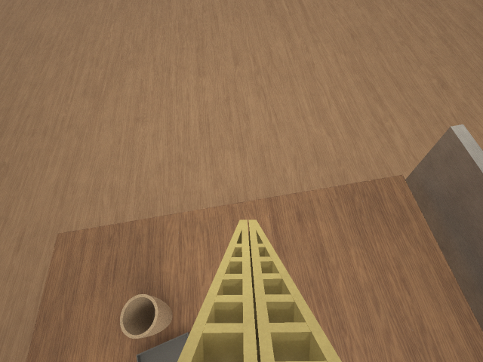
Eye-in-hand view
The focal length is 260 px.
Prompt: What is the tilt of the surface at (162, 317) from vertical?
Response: 3 deg

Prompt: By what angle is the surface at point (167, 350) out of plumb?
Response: 90 deg

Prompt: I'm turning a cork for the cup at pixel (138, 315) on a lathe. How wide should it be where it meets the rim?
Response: 5.0 centimetres

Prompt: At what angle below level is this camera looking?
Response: 60 deg

